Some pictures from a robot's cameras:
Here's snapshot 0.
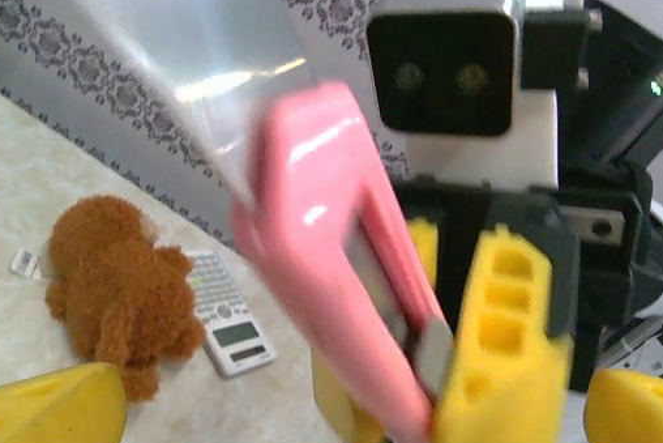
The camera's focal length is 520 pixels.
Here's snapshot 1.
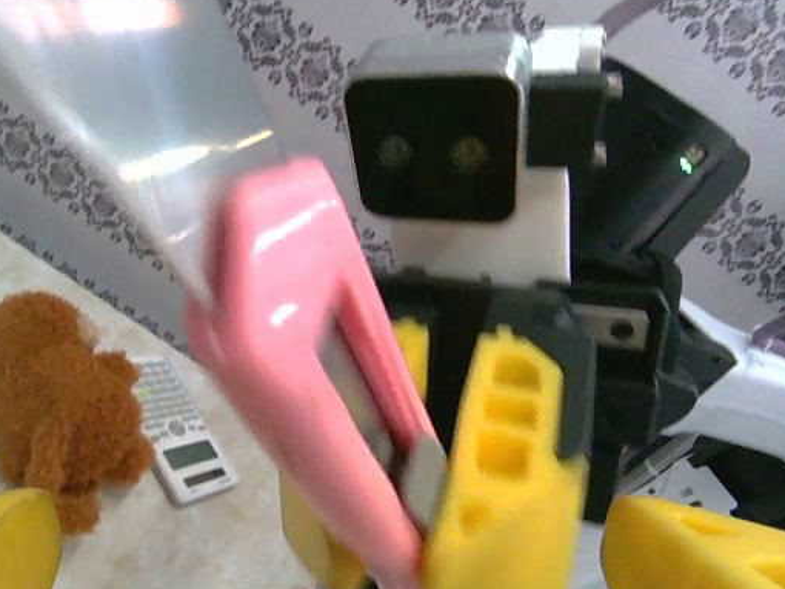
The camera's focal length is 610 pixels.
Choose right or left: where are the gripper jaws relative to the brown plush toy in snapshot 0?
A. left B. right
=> B
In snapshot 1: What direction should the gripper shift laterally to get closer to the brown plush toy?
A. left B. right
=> A
